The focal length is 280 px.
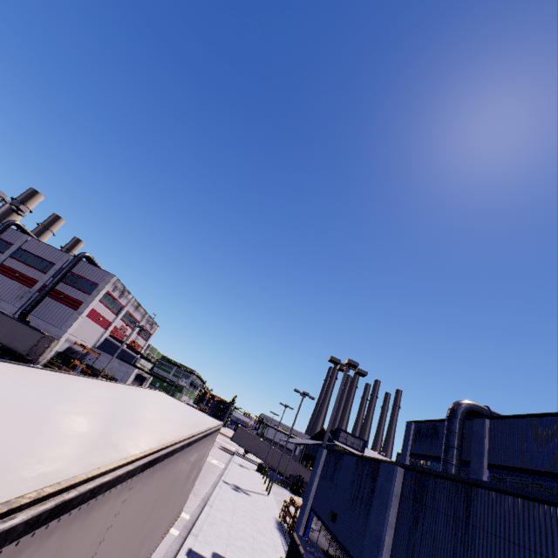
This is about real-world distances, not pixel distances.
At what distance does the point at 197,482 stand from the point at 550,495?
2246 centimetres

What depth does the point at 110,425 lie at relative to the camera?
3.48m

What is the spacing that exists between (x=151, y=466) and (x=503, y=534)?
16.9ft

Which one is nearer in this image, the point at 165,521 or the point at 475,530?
the point at 475,530

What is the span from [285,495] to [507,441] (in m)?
27.5

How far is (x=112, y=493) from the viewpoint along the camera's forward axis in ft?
8.46

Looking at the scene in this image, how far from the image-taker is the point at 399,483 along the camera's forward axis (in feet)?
23.0

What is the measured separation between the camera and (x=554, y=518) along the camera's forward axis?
359 centimetres

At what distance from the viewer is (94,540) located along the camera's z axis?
266 centimetres

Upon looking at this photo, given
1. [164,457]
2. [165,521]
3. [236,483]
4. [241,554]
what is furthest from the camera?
[236,483]

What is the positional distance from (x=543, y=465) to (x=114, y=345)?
57.2m

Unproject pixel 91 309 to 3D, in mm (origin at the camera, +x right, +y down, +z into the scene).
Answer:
(-27779, 4447, 41250)

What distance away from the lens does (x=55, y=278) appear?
4025 cm

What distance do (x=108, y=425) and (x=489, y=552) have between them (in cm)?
581

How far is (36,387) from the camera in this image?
140 inches

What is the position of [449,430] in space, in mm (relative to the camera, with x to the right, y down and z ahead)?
(10090, 8955, 16516)

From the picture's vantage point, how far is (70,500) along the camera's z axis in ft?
6.17

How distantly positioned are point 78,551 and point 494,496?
5.73m

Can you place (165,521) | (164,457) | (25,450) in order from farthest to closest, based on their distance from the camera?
1. (165,521)
2. (164,457)
3. (25,450)

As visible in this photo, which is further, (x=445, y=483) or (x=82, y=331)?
(x=82, y=331)

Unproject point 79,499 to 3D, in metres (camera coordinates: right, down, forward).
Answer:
(-1.43, 1.58, 2.00)

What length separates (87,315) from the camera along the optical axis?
136 feet

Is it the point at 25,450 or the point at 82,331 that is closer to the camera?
the point at 25,450
